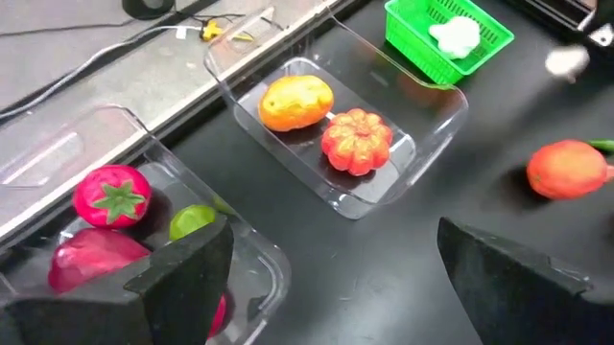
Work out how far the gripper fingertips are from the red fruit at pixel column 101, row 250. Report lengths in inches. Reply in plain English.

Measured at the fingertips, my distance to the red fruit at pixel column 101, row 250 is 11.0 in.

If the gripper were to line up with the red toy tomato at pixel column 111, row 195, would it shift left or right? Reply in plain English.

To center on the red toy tomato at pixel column 111, row 195, the arm must translate left.

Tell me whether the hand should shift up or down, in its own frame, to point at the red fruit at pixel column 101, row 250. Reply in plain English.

For pointing at the red fruit at pixel column 101, row 250, the required vertical shift in the tool frame is down.

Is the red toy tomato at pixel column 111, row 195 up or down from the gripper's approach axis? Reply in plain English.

To aim directly at the red toy tomato at pixel column 111, row 195, the end effector must shift, in its own frame, down.

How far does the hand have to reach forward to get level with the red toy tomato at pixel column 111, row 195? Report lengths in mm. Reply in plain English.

Measured along the approach axis, the fingertips are short of the red toy tomato at pixel column 111, row 195 by 183 mm.

